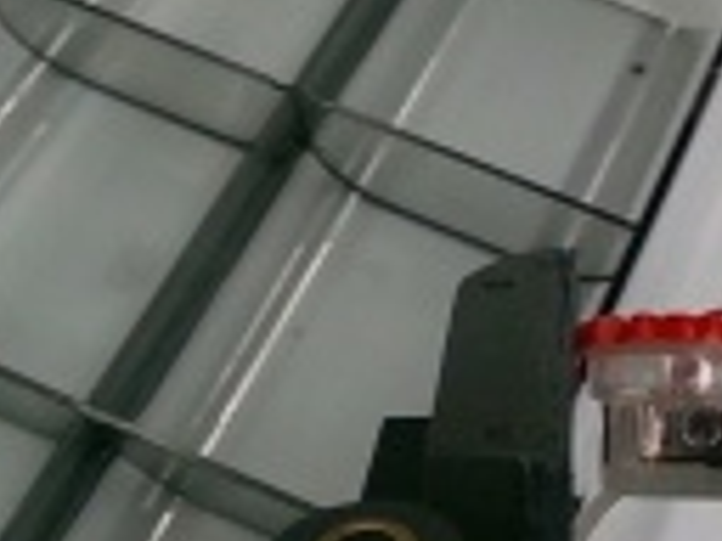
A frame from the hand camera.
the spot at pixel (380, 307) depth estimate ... 207mm
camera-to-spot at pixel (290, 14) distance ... 237mm
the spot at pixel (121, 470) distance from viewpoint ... 193mm
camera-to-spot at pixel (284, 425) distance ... 199mm
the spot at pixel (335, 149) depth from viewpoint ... 207mm
